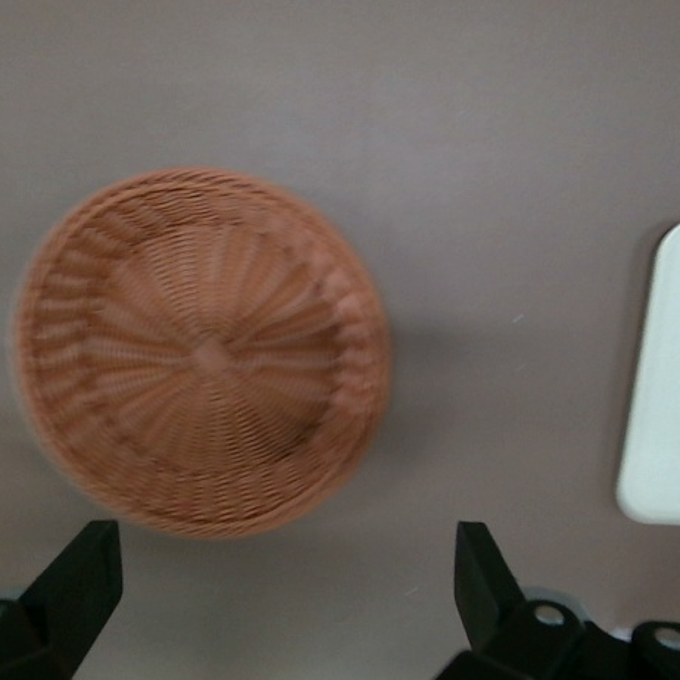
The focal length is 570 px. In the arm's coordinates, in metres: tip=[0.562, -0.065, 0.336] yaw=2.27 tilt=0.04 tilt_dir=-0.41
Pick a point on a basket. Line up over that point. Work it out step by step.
Basket: pixel (203, 352)
Going straight down, the gripper lands at: (332, 340)
Error right in the image ≈ -0.109 m
Error up in the image ≈ -0.010 m
Image right, in the arm's axes = (cos(yaw), sin(yaw)) = (cos(2.27), sin(2.27)) = (-0.644, 0.765)
Image up, in the arm's axes = (-sin(yaw), cos(yaw)) = (-0.765, -0.644)
Move = error right · image right + error up · image up = -0.109 · (-0.644, 0.765) + (-0.010) · (-0.765, -0.644) = (0.078, -0.077) m
New position = tip + move = (0.562, -0.065) + (0.078, -0.077) = (0.640, -0.142) m
Length of the move = √(0.078² + (-0.077)²) = 0.110 m
Lined up before moving (within 0.02 m)? 0.110 ≥ 0.02, so no
